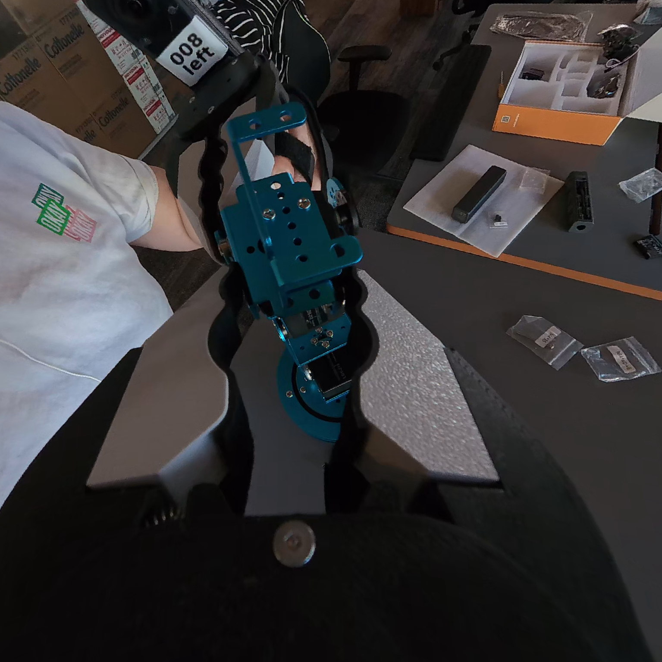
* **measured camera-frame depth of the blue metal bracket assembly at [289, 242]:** 12.6 cm
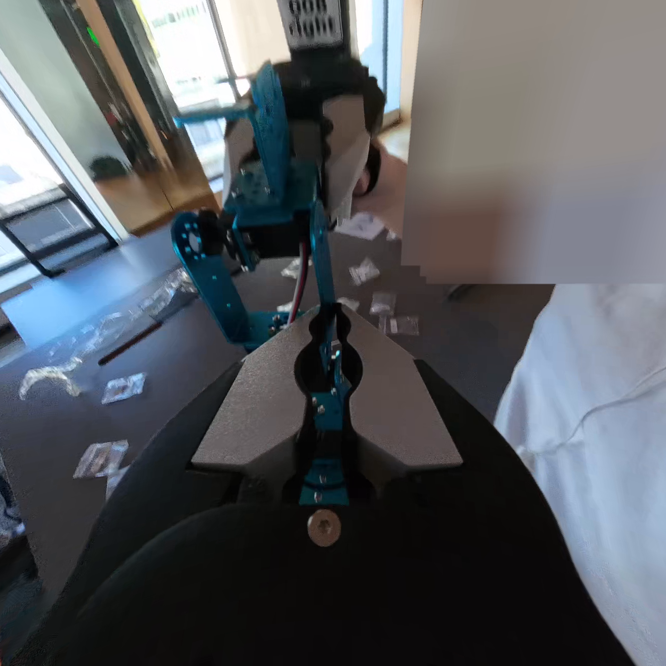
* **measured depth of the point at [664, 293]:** 17.5 cm
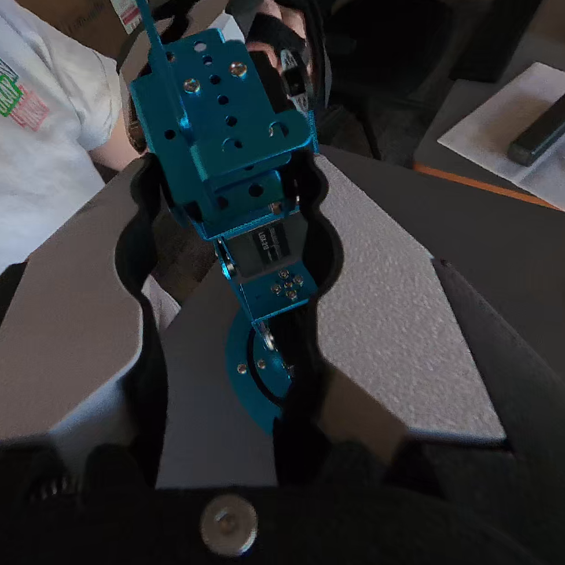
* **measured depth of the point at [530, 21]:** 105.5 cm
